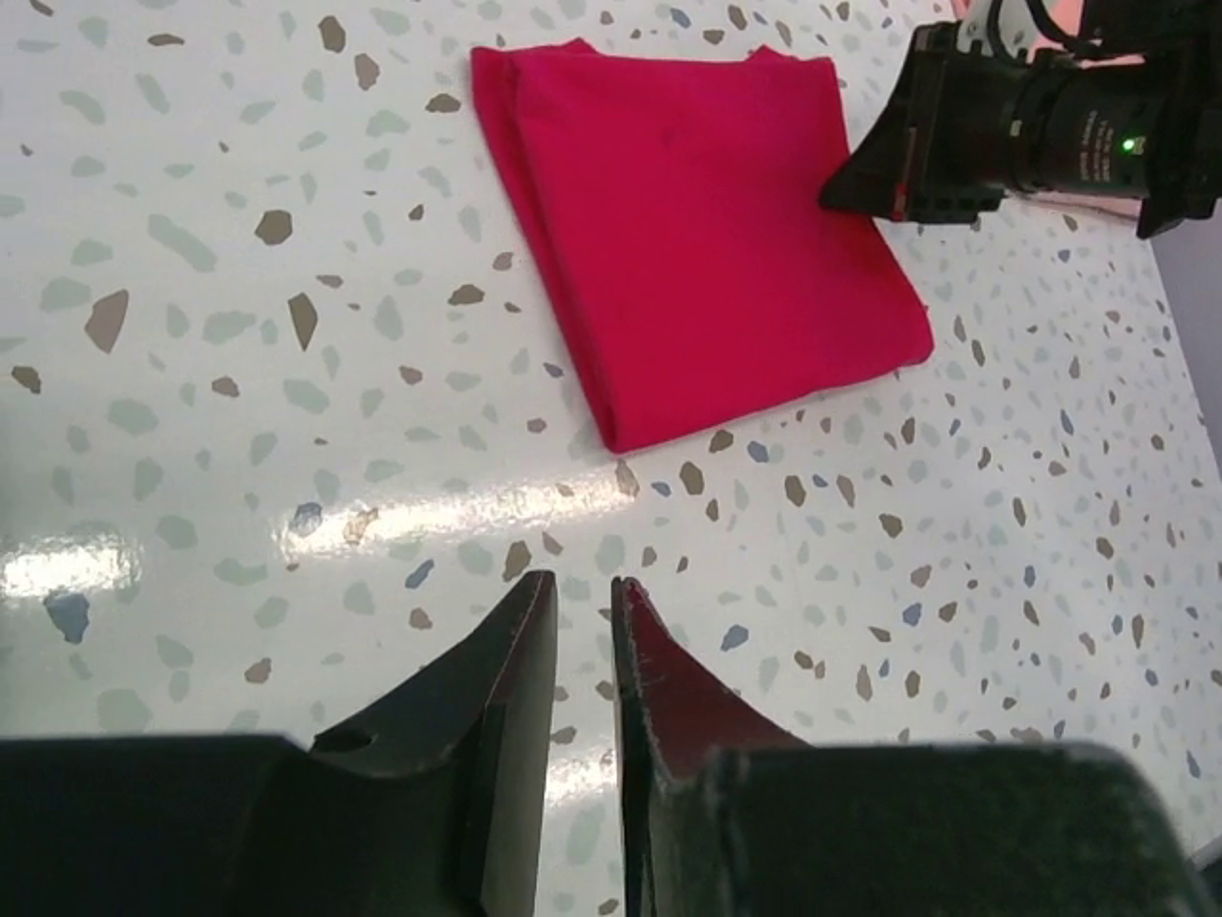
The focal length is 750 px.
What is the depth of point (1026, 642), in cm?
50.4
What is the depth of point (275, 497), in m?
0.31
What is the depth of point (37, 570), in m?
0.27
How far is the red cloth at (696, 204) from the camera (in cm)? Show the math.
Physical size ≈ 22.0 cm
Opposite edges: (643, 60), (772, 405)
Apparent size = √((772 - 643)² + (405 - 60)²) = 368 px
Depth = focal length × physical size / apparent size = 750 × 22.0 / 368 = 44.8 cm
